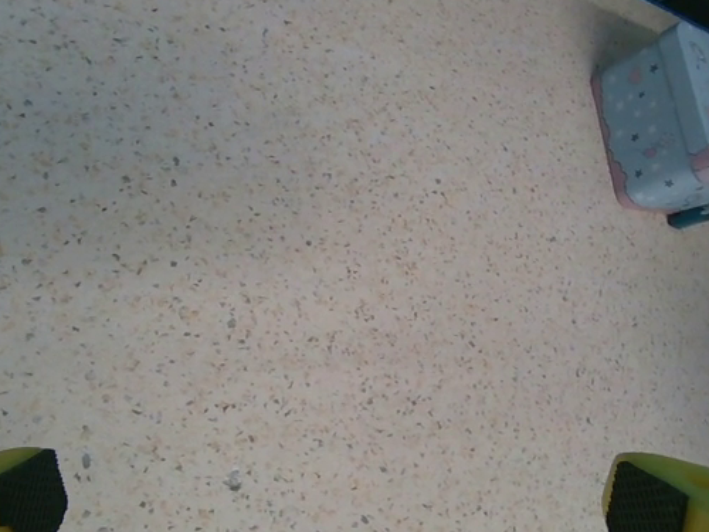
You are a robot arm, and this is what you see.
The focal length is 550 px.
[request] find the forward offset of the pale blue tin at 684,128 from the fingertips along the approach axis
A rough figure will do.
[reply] 35 cm
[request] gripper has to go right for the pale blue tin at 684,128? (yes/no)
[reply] yes
